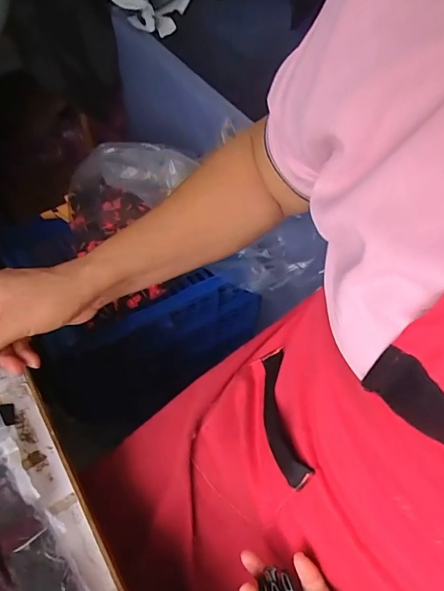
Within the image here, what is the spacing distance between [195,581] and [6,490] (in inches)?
8.00

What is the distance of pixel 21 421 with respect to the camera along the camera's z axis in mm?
381

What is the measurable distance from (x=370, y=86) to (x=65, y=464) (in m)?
0.352

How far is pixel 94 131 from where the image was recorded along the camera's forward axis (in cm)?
100.5

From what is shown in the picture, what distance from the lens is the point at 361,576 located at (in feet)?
0.943

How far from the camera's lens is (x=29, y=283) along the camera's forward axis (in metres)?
0.332

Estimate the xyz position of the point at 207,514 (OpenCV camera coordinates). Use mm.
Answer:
(-14, 221, 401)

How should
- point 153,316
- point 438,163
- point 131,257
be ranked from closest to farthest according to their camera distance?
point 438,163 < point 131,257 < point 153,316

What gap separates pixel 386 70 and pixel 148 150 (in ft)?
1.713

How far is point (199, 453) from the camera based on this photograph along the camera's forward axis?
1.319 feet

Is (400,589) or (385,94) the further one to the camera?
(400,589)

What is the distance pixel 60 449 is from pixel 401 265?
1.043 feet

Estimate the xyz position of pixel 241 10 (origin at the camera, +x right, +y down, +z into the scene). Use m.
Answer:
(0.034, -0.614, 1.055)

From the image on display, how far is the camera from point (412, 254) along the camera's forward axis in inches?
8.06

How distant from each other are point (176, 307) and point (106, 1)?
0.608m

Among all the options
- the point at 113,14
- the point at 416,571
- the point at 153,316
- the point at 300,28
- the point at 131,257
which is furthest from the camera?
the point at 300,28

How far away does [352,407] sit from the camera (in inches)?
11.66

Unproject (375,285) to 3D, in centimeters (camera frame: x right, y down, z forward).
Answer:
(7.5, -0.3, 22.4)

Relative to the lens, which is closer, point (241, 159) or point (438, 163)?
point (438, 163)

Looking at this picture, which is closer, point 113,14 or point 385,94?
point 385,94

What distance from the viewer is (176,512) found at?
0.388 metres

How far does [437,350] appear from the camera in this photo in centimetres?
20.6

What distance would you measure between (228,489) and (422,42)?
0.350 m
